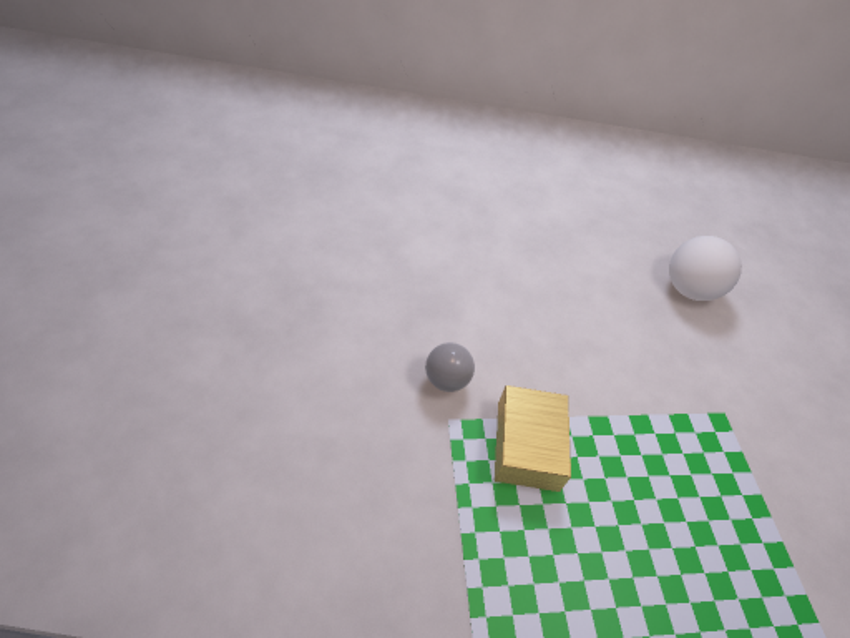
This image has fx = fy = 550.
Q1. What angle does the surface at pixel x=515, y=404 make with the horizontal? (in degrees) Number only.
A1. 0

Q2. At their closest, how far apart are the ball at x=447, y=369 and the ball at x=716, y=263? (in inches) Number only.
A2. 9.5

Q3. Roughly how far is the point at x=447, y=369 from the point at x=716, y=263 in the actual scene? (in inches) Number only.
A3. 11.5

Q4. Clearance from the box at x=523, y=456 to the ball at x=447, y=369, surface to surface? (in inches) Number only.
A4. 1.1

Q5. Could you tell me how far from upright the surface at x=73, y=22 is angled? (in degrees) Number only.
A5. 0

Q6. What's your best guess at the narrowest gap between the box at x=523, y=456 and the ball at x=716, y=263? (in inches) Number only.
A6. 7.7

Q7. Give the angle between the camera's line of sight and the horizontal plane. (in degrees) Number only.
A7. 52

